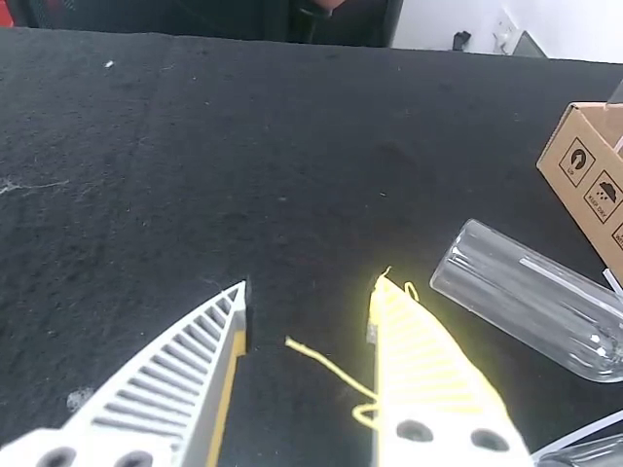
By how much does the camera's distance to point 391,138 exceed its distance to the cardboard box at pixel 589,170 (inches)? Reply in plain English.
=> 2.0 inches behind.
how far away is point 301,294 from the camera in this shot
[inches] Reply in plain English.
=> 9.4 inches, roughly.
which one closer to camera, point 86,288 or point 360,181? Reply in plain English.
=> Point 86,288 is nearer.
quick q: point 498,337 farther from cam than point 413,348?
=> yes
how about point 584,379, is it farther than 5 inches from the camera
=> yes
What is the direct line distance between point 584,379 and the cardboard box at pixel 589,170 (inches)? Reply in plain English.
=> ~5.4 inches
